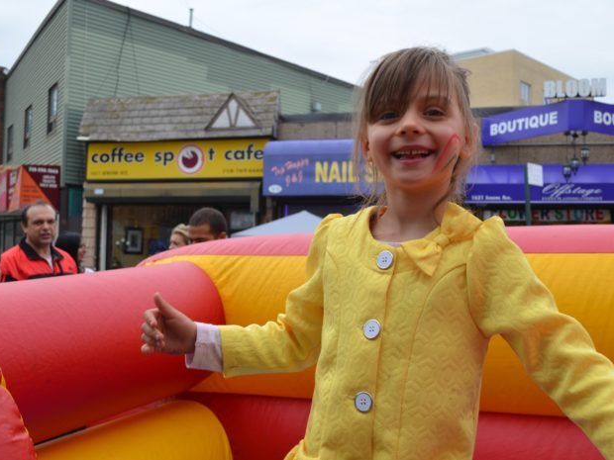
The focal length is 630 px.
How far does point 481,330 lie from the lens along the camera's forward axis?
1.23 meters

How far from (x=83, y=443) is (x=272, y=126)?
30.9 ft

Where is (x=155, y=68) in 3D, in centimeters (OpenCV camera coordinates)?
(-362, -387, 1516)

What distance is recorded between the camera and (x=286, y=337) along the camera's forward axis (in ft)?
4.74

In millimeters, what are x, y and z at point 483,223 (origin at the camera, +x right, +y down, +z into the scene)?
(352, -14, 1245)

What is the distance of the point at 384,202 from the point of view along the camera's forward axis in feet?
4.91

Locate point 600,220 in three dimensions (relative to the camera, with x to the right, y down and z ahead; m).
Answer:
(4.76, -0.16, 10.11)

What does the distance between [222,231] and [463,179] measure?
3254 millimetres

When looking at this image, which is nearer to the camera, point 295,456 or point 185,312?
point 295,456

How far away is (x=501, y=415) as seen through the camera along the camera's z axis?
6.90 feet

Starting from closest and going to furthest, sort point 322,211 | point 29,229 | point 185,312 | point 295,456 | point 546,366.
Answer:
point 546,366 < point 295,456 < point 185,312 < point 29,229 < point 322,211

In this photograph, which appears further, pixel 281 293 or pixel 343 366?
pixel 281 293

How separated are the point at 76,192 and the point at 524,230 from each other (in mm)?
12572

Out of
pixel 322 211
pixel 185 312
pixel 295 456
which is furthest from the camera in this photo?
pixel 322 211

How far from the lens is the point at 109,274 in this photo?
7.22 feet

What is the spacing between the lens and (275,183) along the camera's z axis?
422 inches

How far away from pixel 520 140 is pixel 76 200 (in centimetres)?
897

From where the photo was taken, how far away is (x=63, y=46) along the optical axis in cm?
1359

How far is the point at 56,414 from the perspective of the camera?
1.83 meters

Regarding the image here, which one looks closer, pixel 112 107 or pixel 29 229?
pixel 29 229

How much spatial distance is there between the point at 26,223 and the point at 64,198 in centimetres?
934

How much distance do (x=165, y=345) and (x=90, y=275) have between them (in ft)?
3.11

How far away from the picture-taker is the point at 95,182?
1214 centimetres
